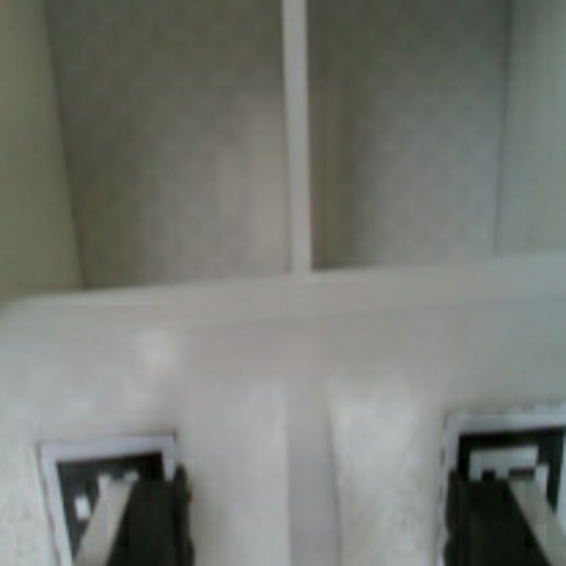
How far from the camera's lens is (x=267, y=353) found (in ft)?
0.240

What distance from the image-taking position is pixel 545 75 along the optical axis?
0.337ft

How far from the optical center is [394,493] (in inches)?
3.22

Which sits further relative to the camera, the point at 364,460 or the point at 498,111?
the point at 498,111

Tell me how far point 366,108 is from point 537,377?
6.2cm

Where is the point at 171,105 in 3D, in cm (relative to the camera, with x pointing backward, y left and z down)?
(-12.1, 3.1, -2.8)

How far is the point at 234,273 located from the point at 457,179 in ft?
0.222

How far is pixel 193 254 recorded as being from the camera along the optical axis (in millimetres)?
130

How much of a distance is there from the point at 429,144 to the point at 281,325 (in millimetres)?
72

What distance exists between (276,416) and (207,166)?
0.203ft

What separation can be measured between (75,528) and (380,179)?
9.1 centimetres

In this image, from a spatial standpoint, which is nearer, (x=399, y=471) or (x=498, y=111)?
(x=399, y=471)

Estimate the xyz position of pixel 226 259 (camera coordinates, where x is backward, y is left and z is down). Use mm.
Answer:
(-131, 17, -4)

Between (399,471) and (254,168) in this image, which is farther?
(254,168)

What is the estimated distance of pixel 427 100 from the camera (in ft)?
0.399

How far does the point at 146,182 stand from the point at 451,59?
88 mm

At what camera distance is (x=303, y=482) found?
3.07 inches

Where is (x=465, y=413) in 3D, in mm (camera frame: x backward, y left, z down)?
(-74, -31, 13)

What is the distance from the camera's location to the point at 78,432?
78mm

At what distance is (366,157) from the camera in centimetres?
12.4

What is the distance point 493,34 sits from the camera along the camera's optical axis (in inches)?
4.67
